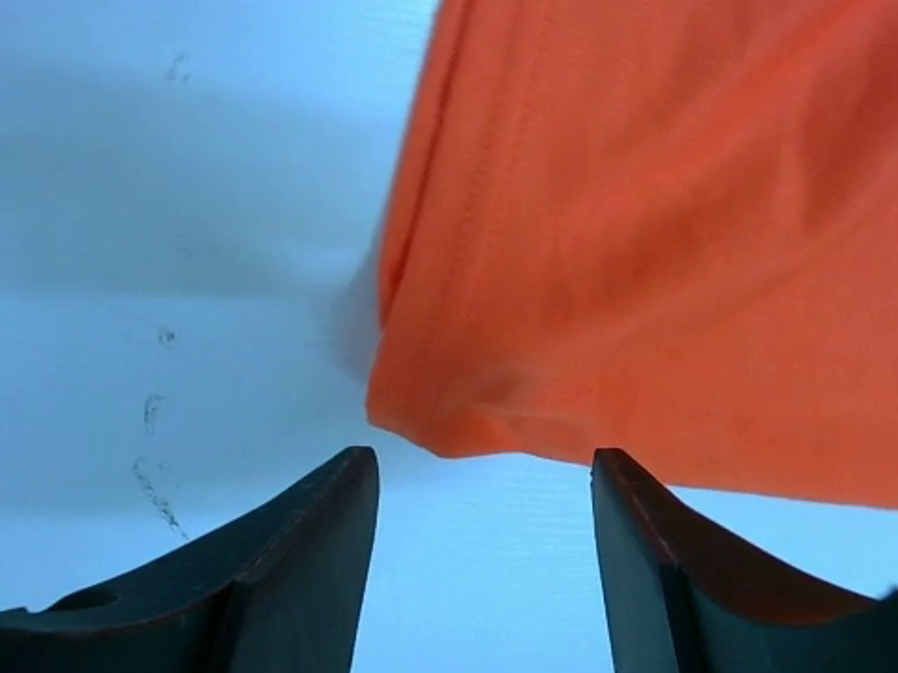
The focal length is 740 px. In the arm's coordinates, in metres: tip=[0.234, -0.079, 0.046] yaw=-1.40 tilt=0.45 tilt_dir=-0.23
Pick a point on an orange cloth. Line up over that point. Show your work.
Orange cloth: pixel (745, 220)
Going straight down, the gripper lands at: (456, 369)
Error right in the picture: about 0.075 m
Error up in the picture: about 0.035 m
Picture right, in the arm's axes = (cos(yaw), sin(yaw)) = (cos(-1.40), sin(-1.40)) = (0.170, -0.985)
Picture up, in the arm's axes = (-sin(yaw), cos(yaw)) = (0.985, 0.170)
Move = error right * picture right + error up * picture up = 0.075 * (0.170, -0.985) + 0.035 * (0.985, 0.170) = (0.047, -0.068) m
New position = tip + move = (0.234, -0.079) + (0.047, -0.068) = (0.281, -0.147) m
Length of the move = sqrt(0.047^2 + (-0.068)^2) = 0.083 m
Lined up before moving (within 0.02 m)? 0.083 >= 0.02, so no
